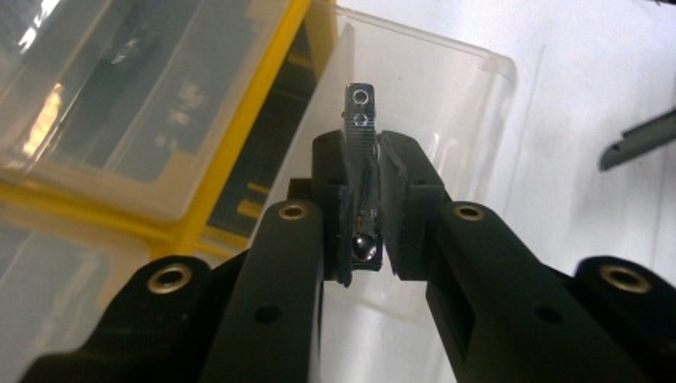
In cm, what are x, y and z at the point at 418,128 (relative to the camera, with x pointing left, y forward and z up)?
(-5.8, 25.2, 4.6)

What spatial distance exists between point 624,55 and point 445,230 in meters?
0.294

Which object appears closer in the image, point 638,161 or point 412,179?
point 412,179

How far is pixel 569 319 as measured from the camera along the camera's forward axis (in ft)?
0.169

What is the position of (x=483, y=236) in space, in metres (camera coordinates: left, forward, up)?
(-0.030, 0.071, -0.009)

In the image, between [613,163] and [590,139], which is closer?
[613,163]

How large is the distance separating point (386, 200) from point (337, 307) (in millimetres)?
141

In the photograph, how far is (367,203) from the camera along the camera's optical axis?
10.2cm

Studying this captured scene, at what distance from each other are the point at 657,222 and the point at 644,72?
116mm

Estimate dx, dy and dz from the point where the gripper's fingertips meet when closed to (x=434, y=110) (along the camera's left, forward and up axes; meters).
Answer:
(-0.066, 0.148, 0.055)

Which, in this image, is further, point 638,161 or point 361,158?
point 638,161

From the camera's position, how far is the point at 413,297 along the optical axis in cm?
21.9

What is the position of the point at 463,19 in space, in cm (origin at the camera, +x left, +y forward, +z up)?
(-10.1, 27.9, 13.9)

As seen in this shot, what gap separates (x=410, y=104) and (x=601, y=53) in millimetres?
156

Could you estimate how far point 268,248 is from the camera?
69 mm

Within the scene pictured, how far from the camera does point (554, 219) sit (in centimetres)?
23.0

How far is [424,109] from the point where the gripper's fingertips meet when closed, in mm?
170

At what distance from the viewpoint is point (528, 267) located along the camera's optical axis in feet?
0.206

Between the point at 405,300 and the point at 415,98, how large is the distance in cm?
14.6

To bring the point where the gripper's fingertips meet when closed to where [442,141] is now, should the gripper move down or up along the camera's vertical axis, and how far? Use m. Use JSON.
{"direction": "up", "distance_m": 0.032}

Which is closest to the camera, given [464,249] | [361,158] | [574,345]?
[574,345]

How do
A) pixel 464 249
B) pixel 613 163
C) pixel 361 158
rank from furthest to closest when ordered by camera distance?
1. pixel 613 163
2. pixel 361 158
3. pixel 464 249

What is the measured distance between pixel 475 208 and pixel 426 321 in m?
0.155

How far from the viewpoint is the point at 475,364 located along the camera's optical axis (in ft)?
0.204

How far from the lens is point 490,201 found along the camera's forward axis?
23.5 cm

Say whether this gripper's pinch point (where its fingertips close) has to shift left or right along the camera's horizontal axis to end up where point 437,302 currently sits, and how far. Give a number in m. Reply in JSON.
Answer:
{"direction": "right", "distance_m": 0.019}

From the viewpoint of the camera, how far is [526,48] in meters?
0.268
